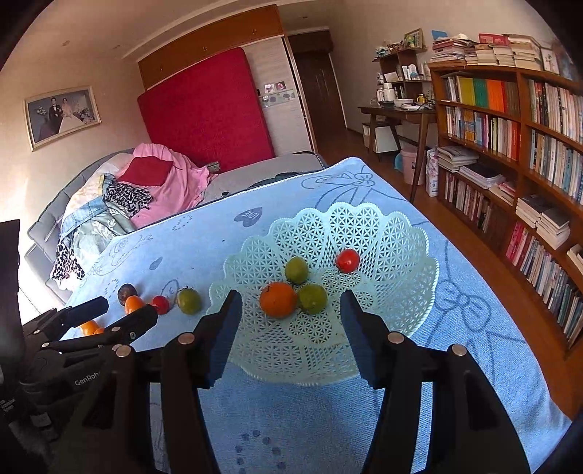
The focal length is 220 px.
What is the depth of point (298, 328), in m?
0.213
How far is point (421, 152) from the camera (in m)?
1.392
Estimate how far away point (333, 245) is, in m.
0.275
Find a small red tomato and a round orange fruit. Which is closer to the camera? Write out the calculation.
Small red tomato: at (347, 260), depth ≈ 24.0 cm
Round orange fruit: at (278, 298), depth ≈ 21.6 cm
Compare the depths: 21.6 < 24.0
Closer: round orange fruit
